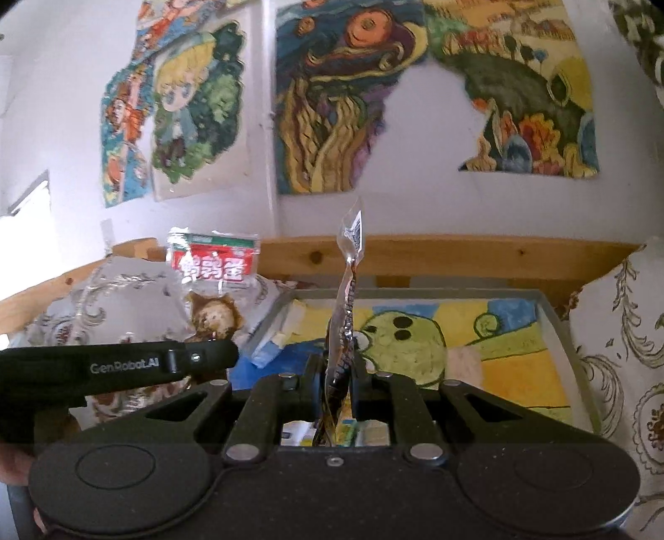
Input: how far away is the wooden rail seen at <457, 253> from the camera in this shot
(Unit: inches) Round it.
Output: 15
Input: how far between the wooden rail seen at <457, 253> and the red-labelled egg packet seen at <215, 264>
(Unit: inches) Round it.
Output: 12
Input: Quick one: depth of the grey-rimmed tray seen at <558, 325>, in inches? Round it.
Output: 11
